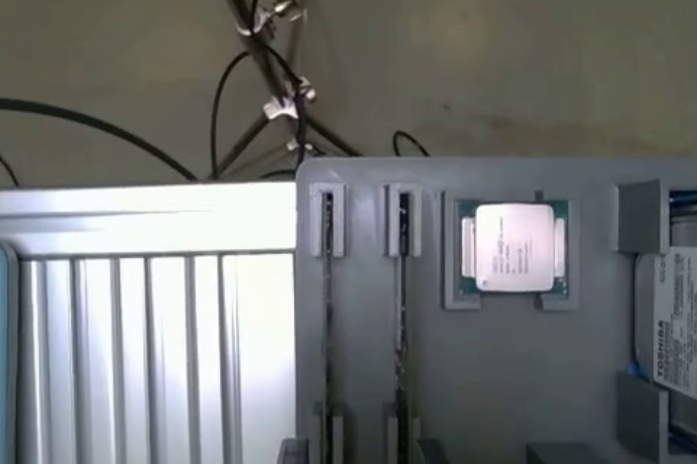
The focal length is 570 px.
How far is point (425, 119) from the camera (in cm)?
112.6
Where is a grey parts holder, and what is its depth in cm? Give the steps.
Pixel: (499, 371)
Endpoints: (296, 358), (631, 358)
Span in the image = 631 - 296 = 335 px
True span ≈ 16.7 cm
Distance = focal length × true span / span in the image = 570 × 16.7 / 335 = 28.4 cm
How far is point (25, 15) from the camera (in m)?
1.142
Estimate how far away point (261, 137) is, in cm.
107.4
